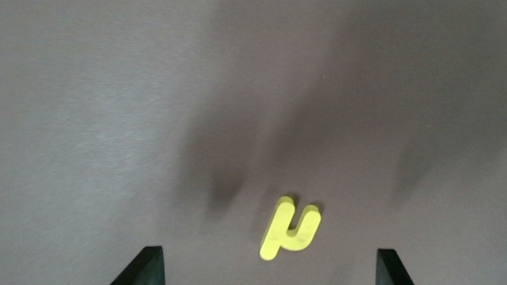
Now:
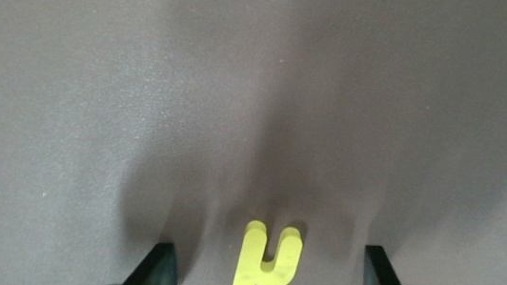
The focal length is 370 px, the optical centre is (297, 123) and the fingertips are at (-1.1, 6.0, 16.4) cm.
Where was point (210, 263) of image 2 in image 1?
[245, 226]
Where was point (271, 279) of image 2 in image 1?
[293, 243]
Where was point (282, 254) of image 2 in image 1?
[304, 224]
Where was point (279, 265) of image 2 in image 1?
[301, 232]
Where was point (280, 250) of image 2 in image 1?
[303, 221]
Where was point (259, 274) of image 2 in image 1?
[284, 237]
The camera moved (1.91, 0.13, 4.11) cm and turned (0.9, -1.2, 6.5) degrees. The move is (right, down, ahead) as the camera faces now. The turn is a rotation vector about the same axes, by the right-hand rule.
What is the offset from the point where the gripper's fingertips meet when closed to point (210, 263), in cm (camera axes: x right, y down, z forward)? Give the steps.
Match in image 1: (245, 226)
Lens distortion: small
Without the rotation = (245, 226) rotated by (-0.9, 1.2, -6.5) degrees = (265, 237)
Parallax in x = 265 − 210 = 55 px
Pixels from centre = 265 − 297 = -32 px
Depth = (focal length × move right − pixels from centre × move ahead) / parallax = (370 × 1.91 − (-32) × 4.11) / 55 = (706.7 − (-131.52)) / 55 = 838.22 / 55 = 15.2 cm
Right of the camera = (x − centre x) × depth / focal length = (210 − 297) × 15.2 / 370 = -3.6 cm
Down from the camera = (y − centre y) × depth / focal length = (263 − 123) × 15.2 / 370 = 5.8 cm
Offset = (right, down, depth) − fingertips = (-3.6, 5.8, 15.2) − (-1.1, 6.0, 16.4) = (-2.5, -0.2, -1.2) cm
Between the fingers? maybe
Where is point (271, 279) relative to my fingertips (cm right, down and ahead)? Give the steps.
Match in image 1: (293, 243)
Lens distortion: small
Without the rotation = (293, 243) rotated by (-0.9, 1.2, -6.5) degrees = (315, 249)
Parallax in x = 315 − 271 = 44 px
Pixels from centre = 315 − 297 = 18 px
Depth = (focal length × move right − pixels from centre × move ahead) / parallax = (370 × 1.91 − 18 × 4.11) / 44 = (706.7 − 73.98) / 44 = 632.72 / 44 = 14.4 cm
Right of the camera = (x − centre x) × depth / focal length = (271 − 297) × 14.4 / 370 = -1.0 cm
Down from the camera = (y − centre y) × depth / focal length = (279 − 123) × 14.4 / 370 = 6.1 cm
Offset = (right, down, depth) − fingertips = (-1.0, 6.1, 14.4) − (-1.1, 6.0, 16.4) = (0.1, 0.1, -2.0) cm
Between the fingers? yes
